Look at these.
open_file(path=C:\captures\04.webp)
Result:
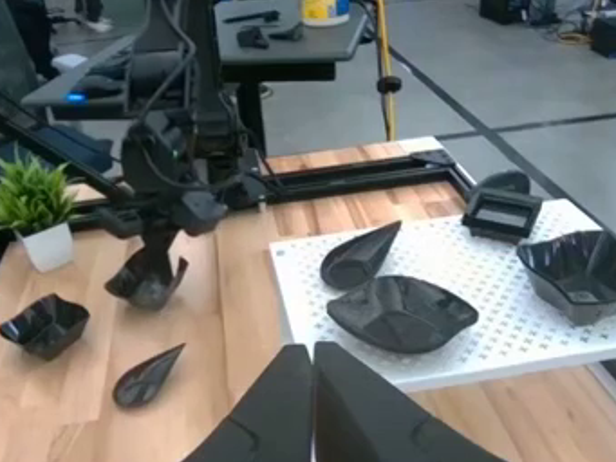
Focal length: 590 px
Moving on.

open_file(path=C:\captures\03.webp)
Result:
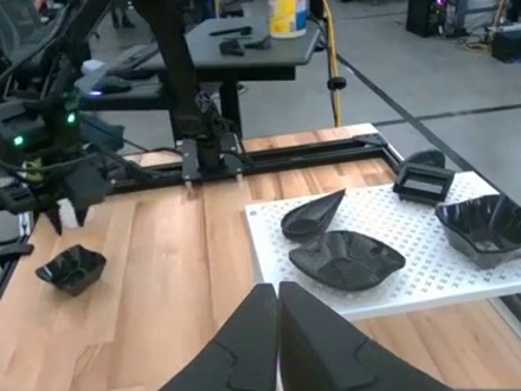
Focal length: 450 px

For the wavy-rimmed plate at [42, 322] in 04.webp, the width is 0.079 m.
